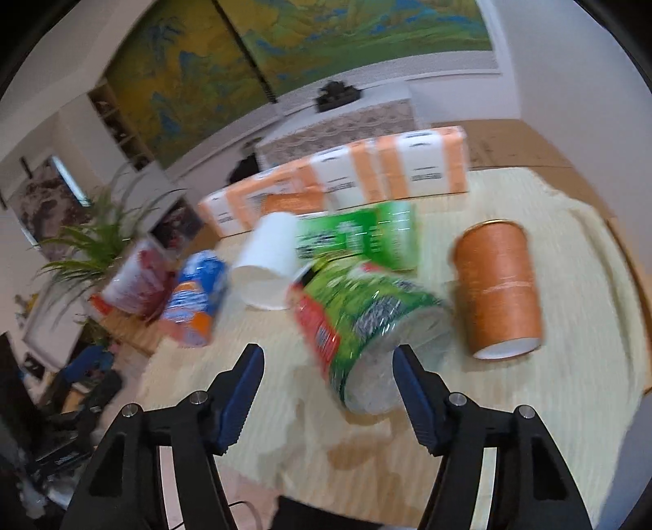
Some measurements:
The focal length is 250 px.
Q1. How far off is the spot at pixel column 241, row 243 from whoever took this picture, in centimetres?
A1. 42.9 cm or so.

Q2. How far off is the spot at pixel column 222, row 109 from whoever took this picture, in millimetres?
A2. Roughly 1471 mm.

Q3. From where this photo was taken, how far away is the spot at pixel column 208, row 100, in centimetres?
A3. Close to 140.5 cm.

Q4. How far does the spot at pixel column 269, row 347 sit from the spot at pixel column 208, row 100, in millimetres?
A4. About 2066 mm apart.

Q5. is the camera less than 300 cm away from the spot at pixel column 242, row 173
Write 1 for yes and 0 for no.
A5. 1

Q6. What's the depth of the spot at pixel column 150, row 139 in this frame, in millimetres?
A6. I'd estimate 1737 mm.

